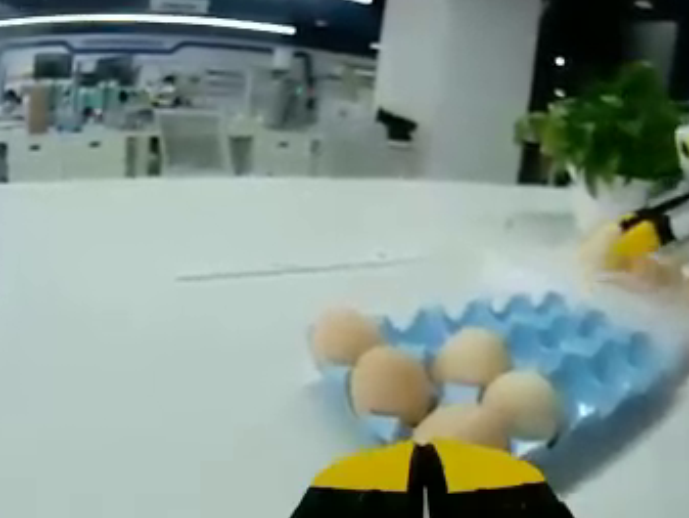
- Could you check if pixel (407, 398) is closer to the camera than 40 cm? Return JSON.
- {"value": true}
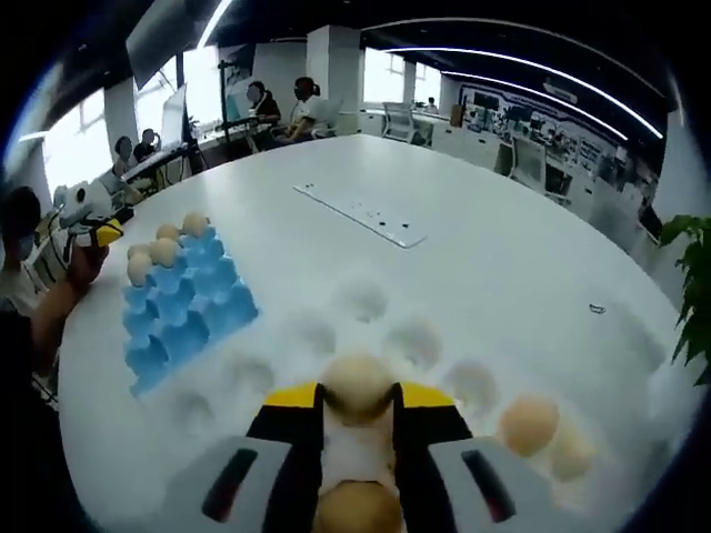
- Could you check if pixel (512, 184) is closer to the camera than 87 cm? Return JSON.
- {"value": true}
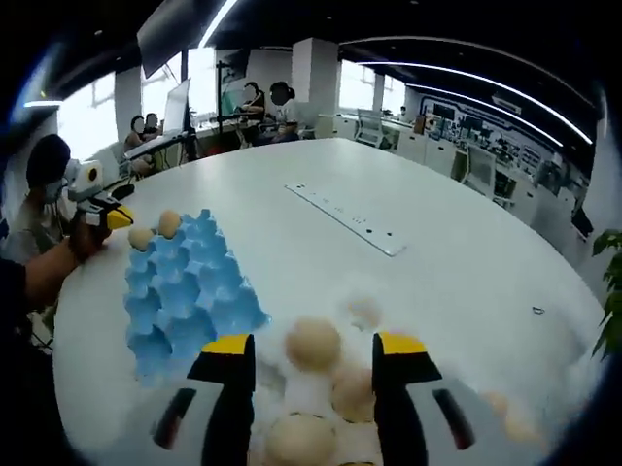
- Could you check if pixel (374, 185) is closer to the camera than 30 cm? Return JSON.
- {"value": false}
